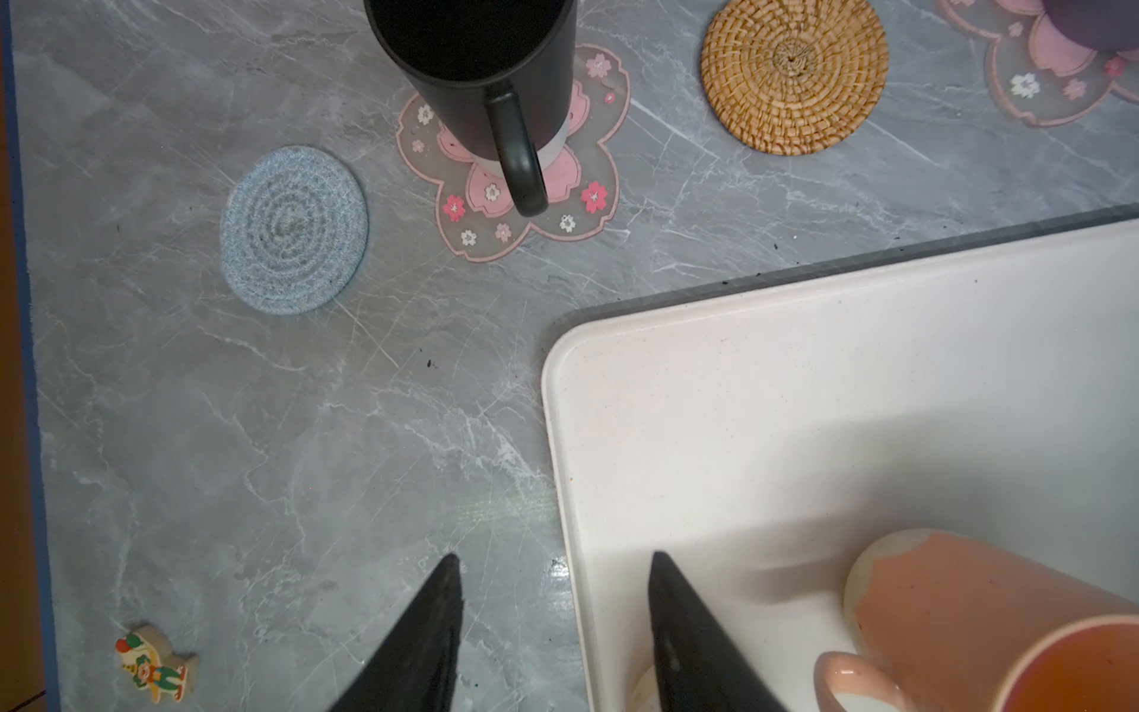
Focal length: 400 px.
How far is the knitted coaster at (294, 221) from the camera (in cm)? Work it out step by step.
Physical size: about 10.8 cm
Edge pixels: (267, 313), (321, 151)
Size in pixels = sqrt((321 - 267)^2 + (313 - 151)^2) = 171 px
Distance from the camera = focal length * physical size / size in pixels = 400 * 10.8 / 171 = 25.3 cm
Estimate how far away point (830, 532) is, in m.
0.228
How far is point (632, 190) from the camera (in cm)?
25.2
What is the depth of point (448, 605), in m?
0.082
